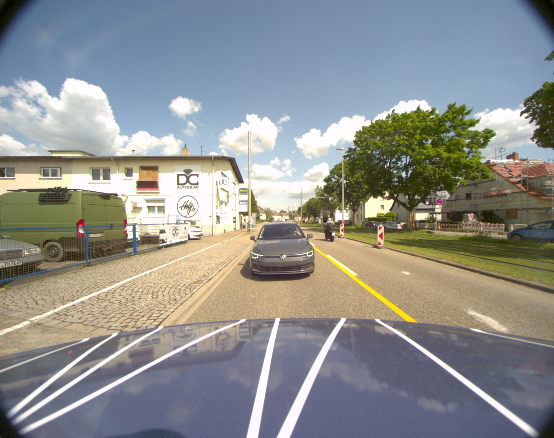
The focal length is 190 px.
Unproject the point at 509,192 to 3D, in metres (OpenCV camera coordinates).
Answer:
(28.28, -3.52, 23.77)

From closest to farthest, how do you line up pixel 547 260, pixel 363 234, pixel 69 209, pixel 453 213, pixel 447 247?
pixel 69 209 < pixel 547 260 < pixel 447 247 < pixel 363 234 < pixel 453 213

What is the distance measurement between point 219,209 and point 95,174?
473 inches

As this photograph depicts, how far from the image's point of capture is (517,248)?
1071 centimetres

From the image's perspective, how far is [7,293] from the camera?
4291mm

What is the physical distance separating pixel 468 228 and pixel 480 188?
9.51 m

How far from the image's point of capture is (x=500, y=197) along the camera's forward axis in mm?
24824

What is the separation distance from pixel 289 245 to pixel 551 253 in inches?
524

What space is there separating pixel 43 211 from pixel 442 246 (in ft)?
62.9

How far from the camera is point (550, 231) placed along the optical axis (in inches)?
435

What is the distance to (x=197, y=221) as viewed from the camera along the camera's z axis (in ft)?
58.8

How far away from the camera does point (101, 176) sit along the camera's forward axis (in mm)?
18047

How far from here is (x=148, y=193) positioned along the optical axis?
17.9 meters

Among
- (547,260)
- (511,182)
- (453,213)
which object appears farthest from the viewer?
(453,213)

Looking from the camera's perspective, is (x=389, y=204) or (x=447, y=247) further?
(x=389, y=204)

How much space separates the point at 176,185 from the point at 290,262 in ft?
55.3

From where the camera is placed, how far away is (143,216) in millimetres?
17981

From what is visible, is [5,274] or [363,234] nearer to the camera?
[5,274]

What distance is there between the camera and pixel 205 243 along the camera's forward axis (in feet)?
44.9

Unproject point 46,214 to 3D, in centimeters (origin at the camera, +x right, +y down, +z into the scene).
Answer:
(-789, -23, 663)

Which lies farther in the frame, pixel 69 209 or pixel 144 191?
pixel 144 191

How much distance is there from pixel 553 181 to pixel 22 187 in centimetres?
5524

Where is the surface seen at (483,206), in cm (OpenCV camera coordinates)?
(2931, -210, 2772)
